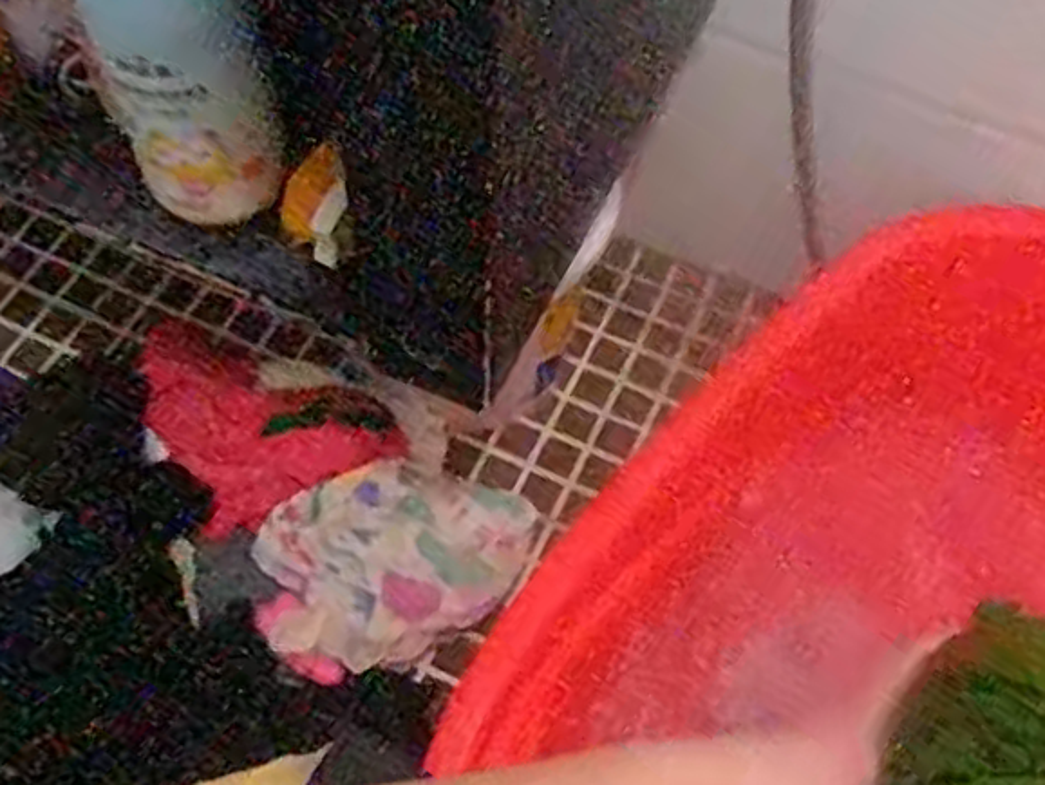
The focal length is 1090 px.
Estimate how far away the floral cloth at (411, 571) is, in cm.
90.3
